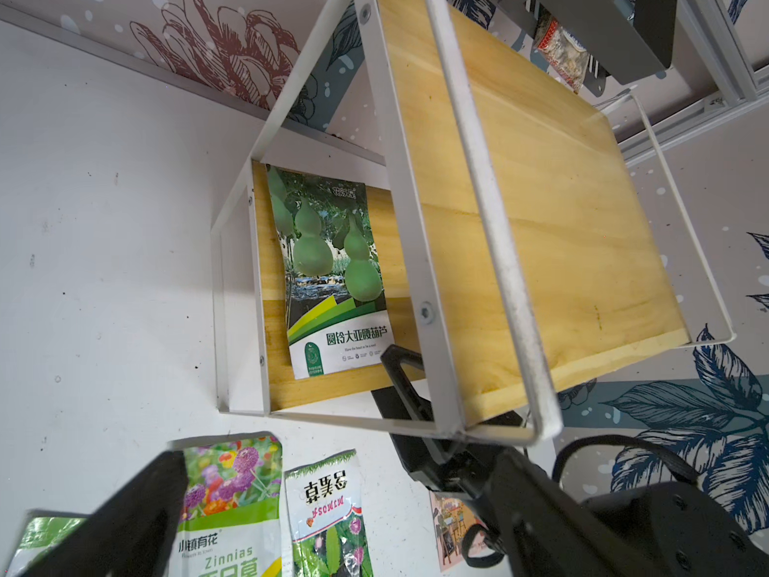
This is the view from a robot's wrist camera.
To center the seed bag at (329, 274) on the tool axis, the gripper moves 11 mm to the left and 46 mm down.
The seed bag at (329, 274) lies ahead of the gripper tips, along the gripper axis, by 206 mm.
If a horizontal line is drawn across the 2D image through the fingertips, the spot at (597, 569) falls below it.
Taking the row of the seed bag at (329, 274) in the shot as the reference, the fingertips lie below it.
